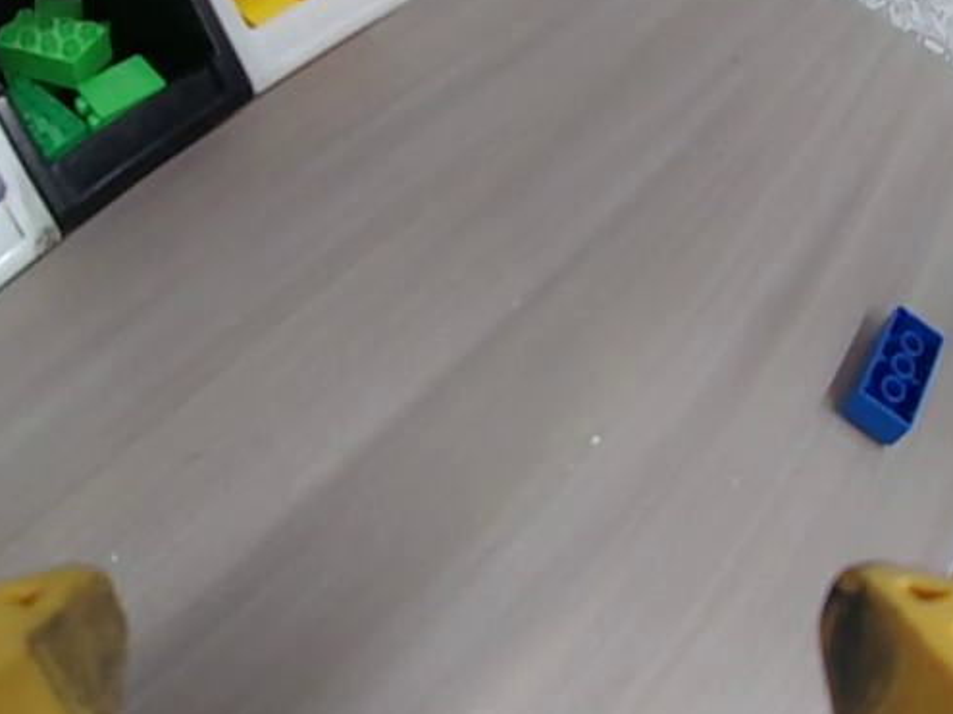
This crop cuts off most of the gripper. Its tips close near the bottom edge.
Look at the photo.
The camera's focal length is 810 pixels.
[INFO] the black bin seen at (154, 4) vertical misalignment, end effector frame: Up: 0.015 meters
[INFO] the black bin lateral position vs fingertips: Left: 0.158 meters
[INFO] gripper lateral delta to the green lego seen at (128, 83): Left: 0.166 meters
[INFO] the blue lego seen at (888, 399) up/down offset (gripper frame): Down: 0.127 meters
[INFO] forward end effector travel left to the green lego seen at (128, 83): 0.309 meters
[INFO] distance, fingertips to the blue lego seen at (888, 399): 0.299 meters
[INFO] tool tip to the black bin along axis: 0.339 meters
